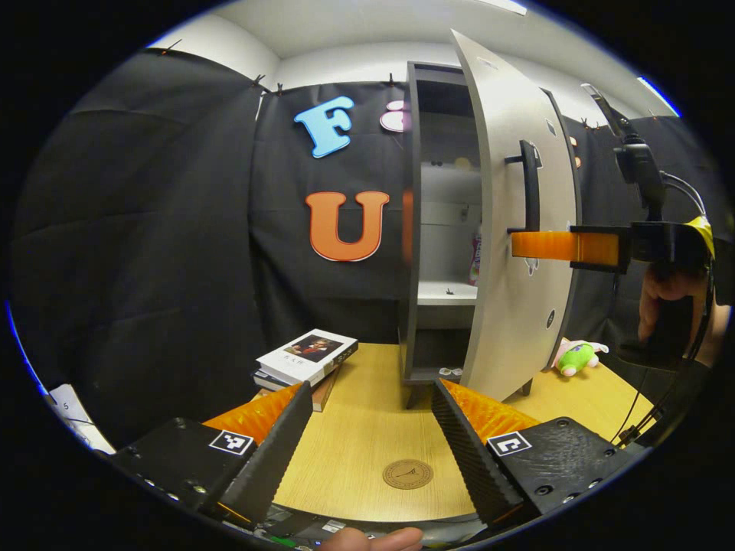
### Please report how much more distance separates the camera from the worktop at (x=367, y=444) than from the point at (x=450, y=402).
A: 28.4cm
B: 15.7cm
A: 28.4cm

### Tell me if the point at (x=427, y=151) is farther away than the point at (x=387, y=103).
A: No
B: Yes
A: No

### Depth of the point at (x=346, y=291) from the viewer?
A: 90.3cm
B: 44.0cm
A: 90.3cm

### I want to know how far the point at (x=406, y=458) is from the camera.
A: 69.2cm
B: 34.9cm
C: 8.9cm
D: 17.6cm
B: 34.9cm

### Where along the depth axis is the point at (x=334, y=392), counting from the camera?
A: 105.4cm
B: 32.2cm
C: 17.8cm
D: 58.3cm
D: 58.3cm

